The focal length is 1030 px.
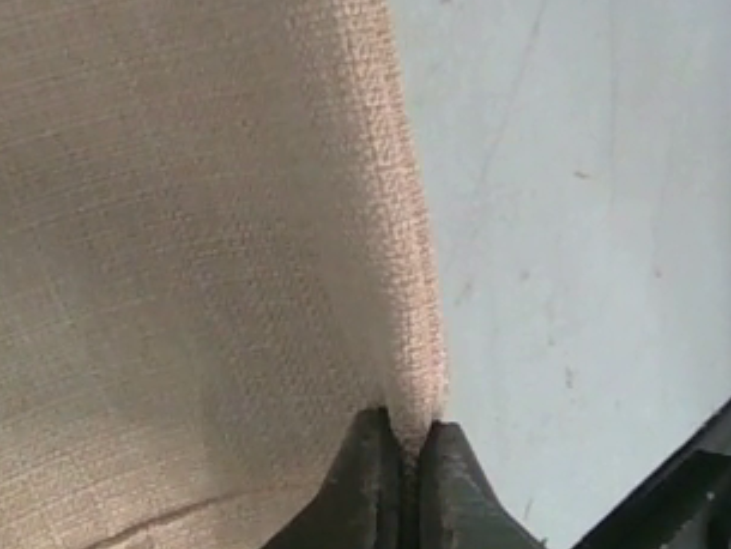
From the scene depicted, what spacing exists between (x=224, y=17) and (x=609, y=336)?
0.210m

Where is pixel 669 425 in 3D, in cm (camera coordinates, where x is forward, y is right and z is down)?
(35.4, 10.8, 5.3)

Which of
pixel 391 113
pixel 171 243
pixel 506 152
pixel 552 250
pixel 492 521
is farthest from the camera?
pixel 552 250

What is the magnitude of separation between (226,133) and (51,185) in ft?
0.095

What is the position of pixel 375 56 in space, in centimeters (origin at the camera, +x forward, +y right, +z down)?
(12.4, 0.1, -2.6)

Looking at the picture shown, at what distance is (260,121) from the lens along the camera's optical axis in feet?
0.438

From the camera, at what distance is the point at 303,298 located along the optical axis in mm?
139

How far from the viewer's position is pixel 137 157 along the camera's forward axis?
0.473 feet

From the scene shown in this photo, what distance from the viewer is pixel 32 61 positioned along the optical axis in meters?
0.142

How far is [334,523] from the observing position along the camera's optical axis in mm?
100

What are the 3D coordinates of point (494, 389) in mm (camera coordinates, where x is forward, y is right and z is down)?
(267, 34, 30)

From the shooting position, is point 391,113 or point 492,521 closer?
point 492,521

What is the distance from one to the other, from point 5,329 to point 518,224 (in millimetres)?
146

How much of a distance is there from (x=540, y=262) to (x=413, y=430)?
0.496 ft

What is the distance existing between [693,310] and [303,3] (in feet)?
0.884

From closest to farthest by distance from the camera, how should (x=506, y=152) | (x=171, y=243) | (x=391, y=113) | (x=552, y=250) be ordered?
(x=391, y=113), (x=171, y=243), (x=506, y=152), (x=552, y=250)

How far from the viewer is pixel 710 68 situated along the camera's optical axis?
34.0 centimetres

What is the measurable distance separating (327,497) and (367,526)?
1.1cm

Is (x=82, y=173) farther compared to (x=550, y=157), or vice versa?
(x=550, y=157)

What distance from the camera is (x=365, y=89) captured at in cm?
12.5

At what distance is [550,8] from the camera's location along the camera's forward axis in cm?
26.3

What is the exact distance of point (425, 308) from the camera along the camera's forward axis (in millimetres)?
133
